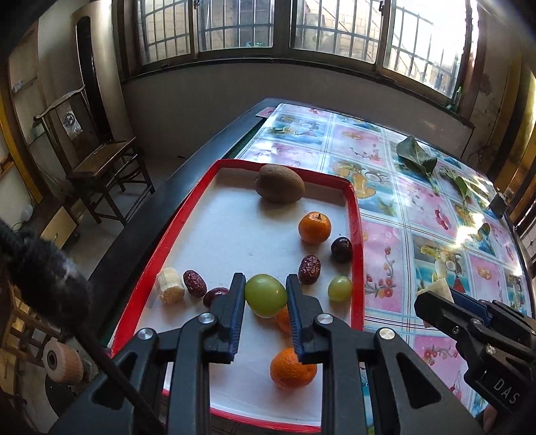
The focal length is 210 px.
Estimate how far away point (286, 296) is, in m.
0.113
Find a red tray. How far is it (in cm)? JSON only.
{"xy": [356, 214], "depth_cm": 22.8}
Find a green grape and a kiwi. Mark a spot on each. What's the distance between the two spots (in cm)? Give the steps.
Green grape: at (265, 295), depth ≈ 10.9 cm
Kiwi: at (280, 183), depth ≈ 24.8 cm
Offset in the image plane ≈ 9.2 cm
Depth offset = 24.8 - 10.9 = 13.9 cm
Straight-line distance = sqrt(offset in the image plane^2 + depth offset^2) = sqrt(9.2^2 + 13.9^2) = 16.7 cm
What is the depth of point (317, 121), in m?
0.450
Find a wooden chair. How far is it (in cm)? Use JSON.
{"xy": [101, 164], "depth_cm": 86.2}
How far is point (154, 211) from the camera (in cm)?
25.8
